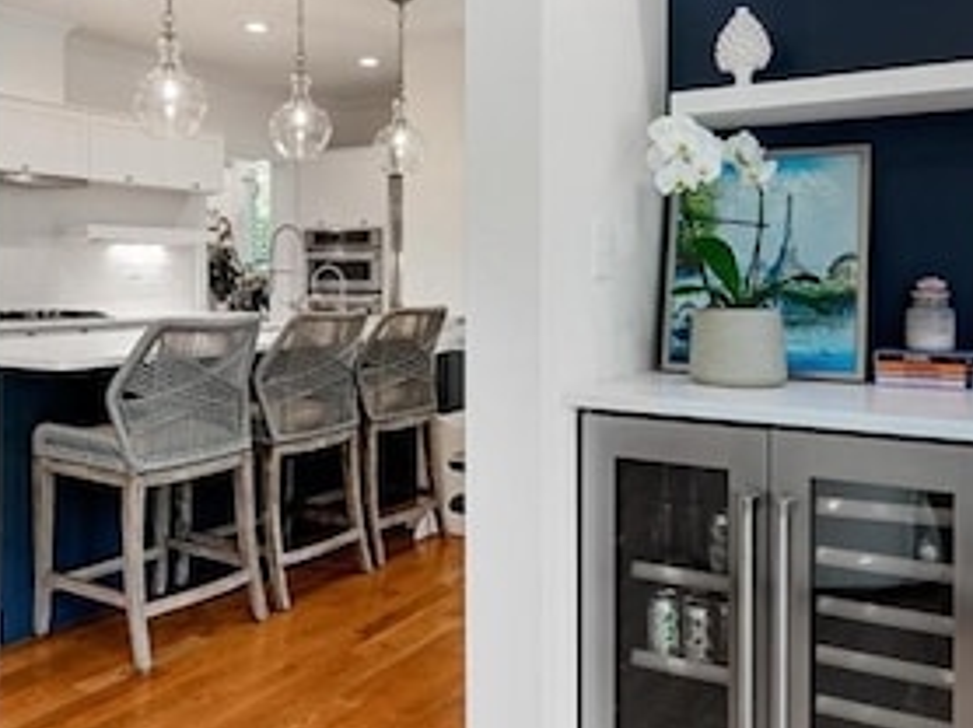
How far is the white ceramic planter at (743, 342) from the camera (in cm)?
219.5
